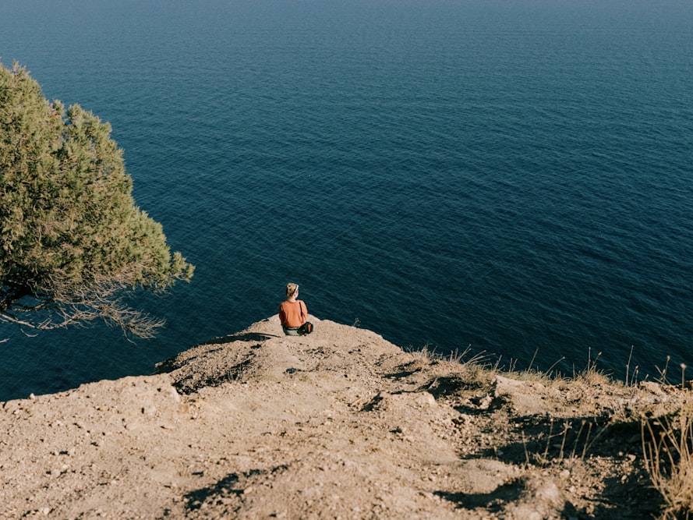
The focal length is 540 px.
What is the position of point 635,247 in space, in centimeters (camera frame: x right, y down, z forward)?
(3199, -138, 5974)

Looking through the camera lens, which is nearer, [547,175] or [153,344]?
[153,344]

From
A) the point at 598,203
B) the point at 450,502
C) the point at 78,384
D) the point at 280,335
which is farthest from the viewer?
the point at 598,203

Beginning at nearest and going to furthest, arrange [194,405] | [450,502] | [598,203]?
[450,502], [194,405], [598,203]

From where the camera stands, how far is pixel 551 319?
51.5 meters

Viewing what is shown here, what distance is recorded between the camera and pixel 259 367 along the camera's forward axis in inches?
805

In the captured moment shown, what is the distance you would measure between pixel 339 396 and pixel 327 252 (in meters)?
46.4

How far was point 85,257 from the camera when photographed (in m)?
18.9

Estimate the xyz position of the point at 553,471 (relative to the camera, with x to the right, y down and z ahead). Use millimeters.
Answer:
(3974, 4067, 10369)

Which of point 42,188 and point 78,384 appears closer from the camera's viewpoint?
point 42,188

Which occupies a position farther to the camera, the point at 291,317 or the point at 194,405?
the point at 291,317

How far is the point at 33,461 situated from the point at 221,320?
40233 mm

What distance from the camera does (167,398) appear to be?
1570 centimetres

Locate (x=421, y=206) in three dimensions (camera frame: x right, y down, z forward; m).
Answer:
(9.84, -7.08, 70.71)

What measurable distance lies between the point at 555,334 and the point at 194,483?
149 ft

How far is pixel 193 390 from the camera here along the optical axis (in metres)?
18.9

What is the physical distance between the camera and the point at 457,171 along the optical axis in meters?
78.5

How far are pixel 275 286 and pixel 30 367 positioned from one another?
930 inches

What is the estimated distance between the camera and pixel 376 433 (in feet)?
42.8

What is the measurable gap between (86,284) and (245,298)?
117 ft

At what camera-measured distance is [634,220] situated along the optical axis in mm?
64395

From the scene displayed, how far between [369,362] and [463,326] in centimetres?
3255

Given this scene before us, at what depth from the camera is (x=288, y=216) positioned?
69401 millimetres
